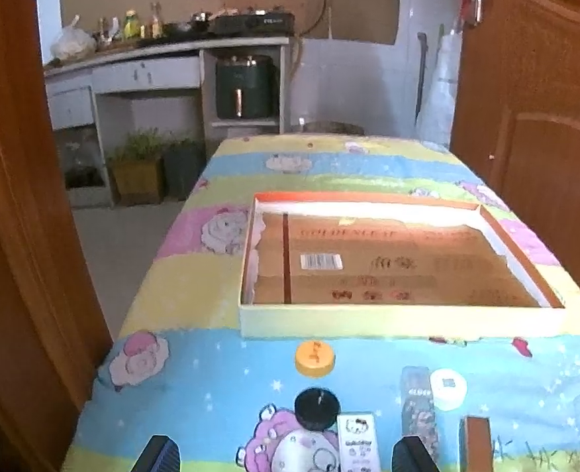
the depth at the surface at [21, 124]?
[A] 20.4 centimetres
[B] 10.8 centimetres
A
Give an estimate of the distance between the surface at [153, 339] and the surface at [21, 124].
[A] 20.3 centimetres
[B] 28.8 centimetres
A
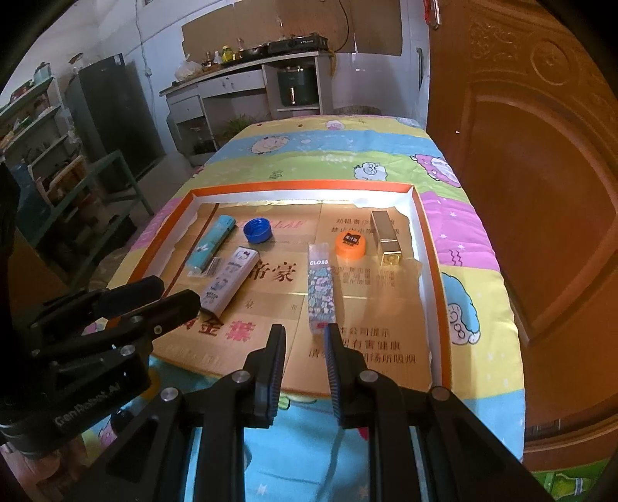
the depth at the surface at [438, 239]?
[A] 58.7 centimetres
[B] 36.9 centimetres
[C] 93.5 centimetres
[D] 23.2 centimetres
D
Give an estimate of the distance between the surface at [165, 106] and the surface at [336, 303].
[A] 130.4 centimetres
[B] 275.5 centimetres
B
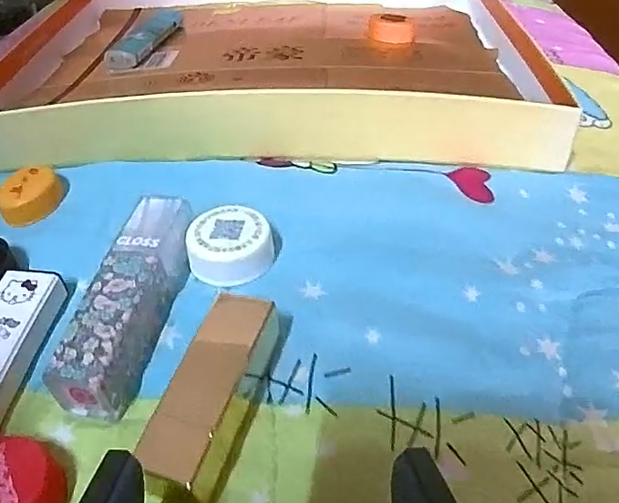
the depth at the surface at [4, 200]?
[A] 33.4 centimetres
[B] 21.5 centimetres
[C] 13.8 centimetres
B
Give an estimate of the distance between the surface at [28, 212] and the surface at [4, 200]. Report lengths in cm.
1.5 centimetres.
